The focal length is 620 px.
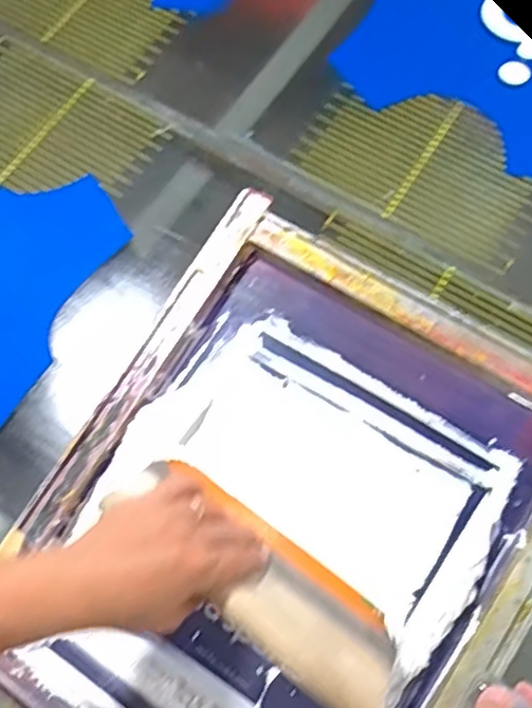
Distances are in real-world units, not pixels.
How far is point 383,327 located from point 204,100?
0.417m

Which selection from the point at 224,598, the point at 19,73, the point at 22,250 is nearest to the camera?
the point at 224,598

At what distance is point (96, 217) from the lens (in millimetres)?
722

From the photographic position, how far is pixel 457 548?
0.527m

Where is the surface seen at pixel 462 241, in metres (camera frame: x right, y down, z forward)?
(0.215, -0.123, 0.728)

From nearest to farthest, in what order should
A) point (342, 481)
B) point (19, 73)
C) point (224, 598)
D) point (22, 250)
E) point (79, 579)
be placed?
point (79, 579) < point (224, 598) < point (342, 481) < point (22, 250) < point (19, 73)

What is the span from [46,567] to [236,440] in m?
0.234

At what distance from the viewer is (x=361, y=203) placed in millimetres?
747

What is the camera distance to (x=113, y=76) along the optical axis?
797 mm

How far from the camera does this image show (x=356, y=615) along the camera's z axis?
489 millimetres

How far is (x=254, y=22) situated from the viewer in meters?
0.870

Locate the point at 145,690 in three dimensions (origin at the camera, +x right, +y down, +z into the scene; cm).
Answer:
(-10.2, 28.5, 49.7)

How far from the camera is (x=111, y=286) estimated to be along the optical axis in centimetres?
68.0

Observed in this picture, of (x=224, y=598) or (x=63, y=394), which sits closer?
(x=224, y=598)

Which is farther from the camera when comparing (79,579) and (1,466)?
(1,466)

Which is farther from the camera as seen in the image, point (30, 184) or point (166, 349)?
point (30, 184)

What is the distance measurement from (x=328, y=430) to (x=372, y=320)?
0.366 ft

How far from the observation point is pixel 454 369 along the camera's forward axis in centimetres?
57.3

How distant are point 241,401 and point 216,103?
0.442 meters

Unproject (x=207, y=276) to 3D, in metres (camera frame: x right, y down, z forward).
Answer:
(-0.057, -0.072, 0.586)

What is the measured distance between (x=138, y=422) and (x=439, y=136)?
50.6 cm

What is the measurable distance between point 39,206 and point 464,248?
48.6cm

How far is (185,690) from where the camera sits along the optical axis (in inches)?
19.72
